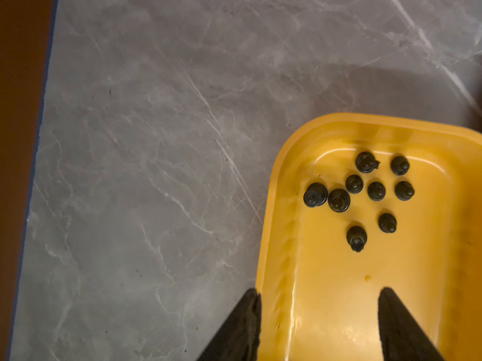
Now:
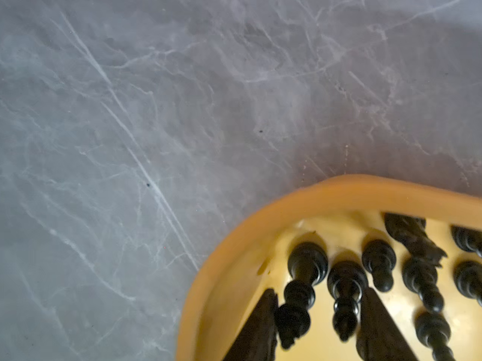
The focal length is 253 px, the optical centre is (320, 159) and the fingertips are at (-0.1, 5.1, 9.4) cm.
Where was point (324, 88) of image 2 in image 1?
[320, 101]
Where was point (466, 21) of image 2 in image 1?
[384, 67]
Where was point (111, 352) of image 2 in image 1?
[194, 273]
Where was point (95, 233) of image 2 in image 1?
[192, 192]
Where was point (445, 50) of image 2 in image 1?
[376, 80]
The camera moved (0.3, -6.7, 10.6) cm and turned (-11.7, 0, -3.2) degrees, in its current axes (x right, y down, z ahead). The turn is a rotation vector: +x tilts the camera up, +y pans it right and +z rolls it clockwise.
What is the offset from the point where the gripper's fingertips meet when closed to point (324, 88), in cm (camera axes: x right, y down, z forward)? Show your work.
In image 1: (320, 101)
Lens distortion: small, but non-square pixels can throw off triangulation
Estimated depth ≈ 11.8 cm
Right of the camera ≈ 0.2 cm
Down from the camera ≈ -3.1 cm
From the fingertips = (right, down, depth) - fingertips = (0.2, -3.1, 11.8) - (-0.1, 5.1, 9.4) = (0.3, -8.2, 2.4) cm
Between the fingers? no
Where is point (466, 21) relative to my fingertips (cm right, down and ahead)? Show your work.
In image 1: (384, 67)
Lens distortion: small
With the camera's turn undone = (384, 67) rotated by (11.7, 0, 3.2) degrees = (398, 7)
Shift in x = 398 - 466 = -68 px
Pixels from centre = 398 - 320 = 78 px
Depth = (focal length * move right - pixels from centre * move ahead) / shift = (253 * 0.3 - 78 * 10.6) / (-68) = (75.9 - 826.8) / (-68) = -750.9 / (-68) = 11.0 cm
Right of the camera ≈ 6.4 cm
Down from the camera ≈ -5.6 cm
From the fingertips = (right, down, depth) - fingertips = (6.4, -5.6, 11.0) - (-0.1, 5.1, 9.4) = (6.5, -10.7, 1.6) cm
Between the fingers? no
